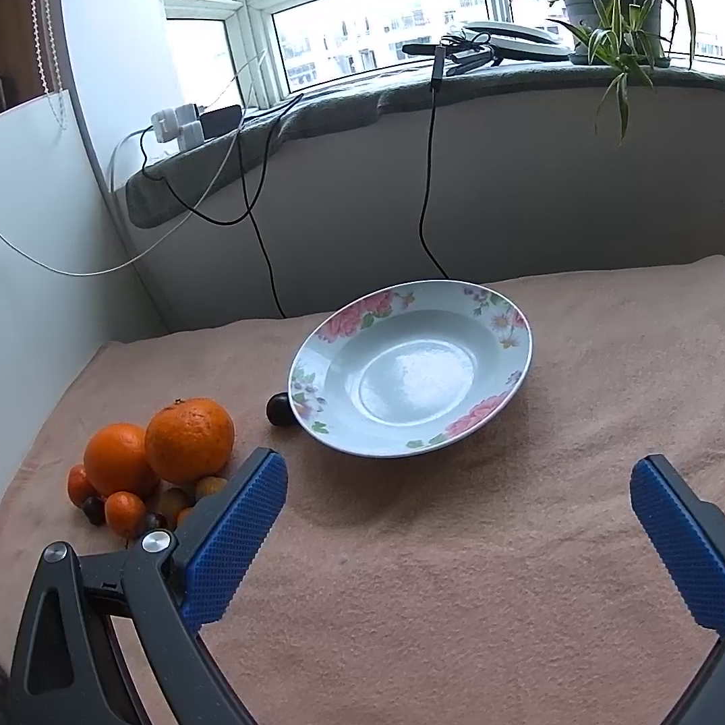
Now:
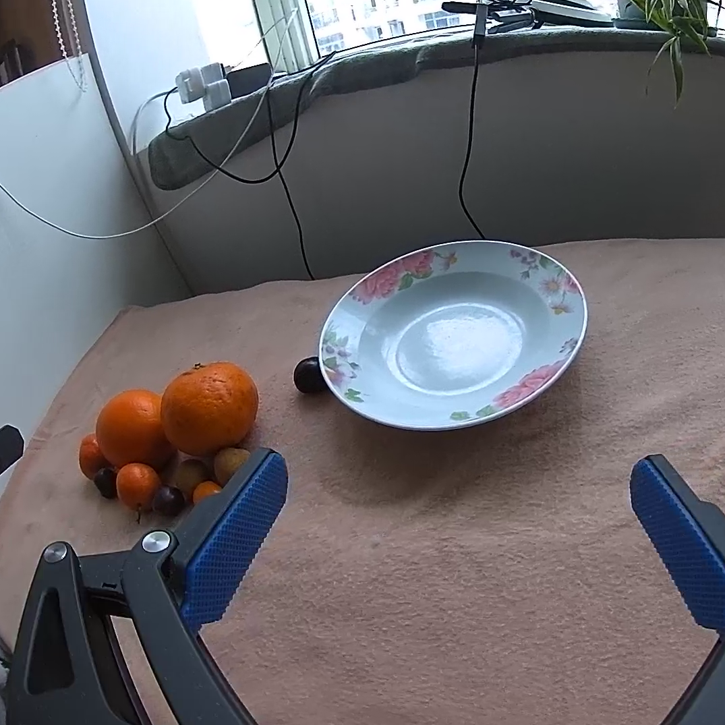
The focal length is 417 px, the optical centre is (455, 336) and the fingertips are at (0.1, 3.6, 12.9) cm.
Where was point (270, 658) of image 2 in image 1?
[252, 667]
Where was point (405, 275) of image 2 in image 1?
[367, 315]
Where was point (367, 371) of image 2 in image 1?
[332, 405]
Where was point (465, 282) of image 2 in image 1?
[422, 319]
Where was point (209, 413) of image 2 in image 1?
[189, 445]
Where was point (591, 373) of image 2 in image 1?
[538, 401]
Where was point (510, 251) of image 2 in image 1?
[464, 289]
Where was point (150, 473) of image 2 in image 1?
[136, 501]
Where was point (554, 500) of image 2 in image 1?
[503, 517]
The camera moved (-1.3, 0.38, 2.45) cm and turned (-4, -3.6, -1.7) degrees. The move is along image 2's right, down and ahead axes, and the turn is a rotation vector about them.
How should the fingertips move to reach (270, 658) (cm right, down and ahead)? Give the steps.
Same point in image 1: (252, 667)
Lens distortion: too large to triangulate
Depth ≈ 14.5 cm
Right of the camera ≈ -9.3 cm
Down from the camera ≈ 16.1 cm
From the fingertips = (right, down, depth) - fingertips = (-9.3, 16.1, 14.5) - (0.1, 3.6, 12.9) = (-9.4, 12.5, 1.6) cm
If I closed now, would that point be between the fingertips? no
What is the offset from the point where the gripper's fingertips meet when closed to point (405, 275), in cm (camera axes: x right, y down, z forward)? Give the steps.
Same point in image 1: (367, 315)
Lens distortion: too large to triangulate
Depth ≈ 33.0 cm
Right of the camera = (x - centre x) * depth / focal length = (405 - 455) * 33.0 / 417 = -4.0 cm
Down from the camera = (y - centre y) * depth / focal length = (275 - 336) * 33.0 / 417 = -4.8 cm
From the fingertips = (right, down, depth) - fingertips = (-4.0, -4.8, 33.0) - (0.1, 3.6, 12.9) = (-4.1, -8.4, 20.1) cm
If I closed now, would that point be between the fingertips? no
